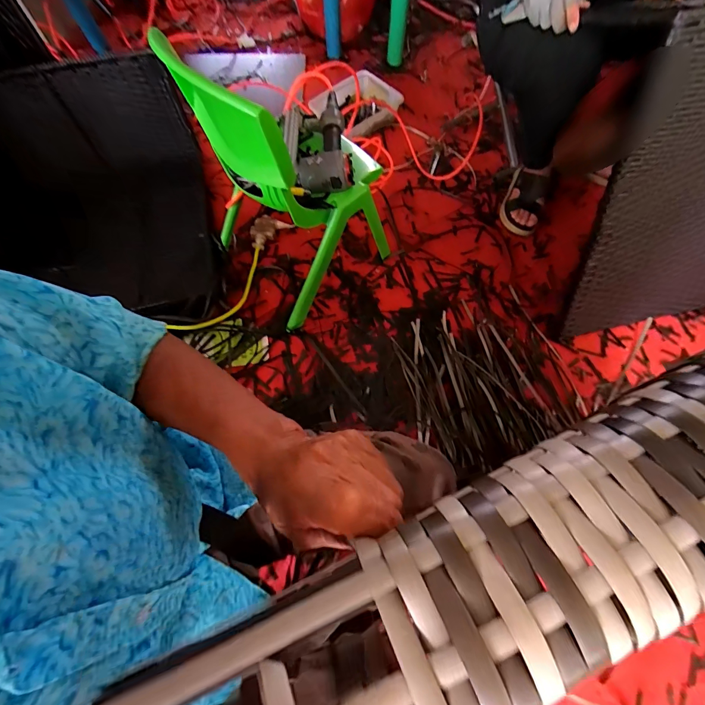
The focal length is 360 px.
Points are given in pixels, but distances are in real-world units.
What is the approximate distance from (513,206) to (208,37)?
5.271 ft

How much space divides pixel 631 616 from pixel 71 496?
0.267 metres

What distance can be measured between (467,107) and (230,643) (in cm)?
157.8

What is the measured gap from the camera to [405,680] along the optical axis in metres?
0.116

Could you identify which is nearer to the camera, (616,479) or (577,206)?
(616,479)

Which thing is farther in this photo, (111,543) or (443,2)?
(443,2)

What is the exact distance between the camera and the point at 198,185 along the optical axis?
1.128 metres

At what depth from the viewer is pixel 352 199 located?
753 mm

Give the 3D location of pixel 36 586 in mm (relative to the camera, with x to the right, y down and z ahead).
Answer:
(-155, 115, 177)

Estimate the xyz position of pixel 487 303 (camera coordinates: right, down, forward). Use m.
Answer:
(0.364, -0.132, 0.971)

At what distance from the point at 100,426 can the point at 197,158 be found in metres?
1.240

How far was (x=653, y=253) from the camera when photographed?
0.777m

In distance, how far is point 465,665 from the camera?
11.5 centimetres

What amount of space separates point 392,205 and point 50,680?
3.708ft

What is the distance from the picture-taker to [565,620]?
117 mm

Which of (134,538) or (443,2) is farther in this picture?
(443,2)

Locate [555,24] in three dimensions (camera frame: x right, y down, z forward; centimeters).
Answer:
(37.4, -60.4, 66.6)

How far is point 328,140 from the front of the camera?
2.559ft

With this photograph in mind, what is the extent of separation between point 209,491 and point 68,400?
0.200 meters

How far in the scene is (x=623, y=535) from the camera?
0.415ft

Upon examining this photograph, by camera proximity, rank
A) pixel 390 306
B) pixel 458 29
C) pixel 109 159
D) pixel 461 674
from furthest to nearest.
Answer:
pixel 458 29 > pixel 109 159 > pixel 390 306 > pixel 461 674

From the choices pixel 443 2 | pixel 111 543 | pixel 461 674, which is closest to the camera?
pixel 461 674

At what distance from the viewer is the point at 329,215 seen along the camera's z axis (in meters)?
0.750
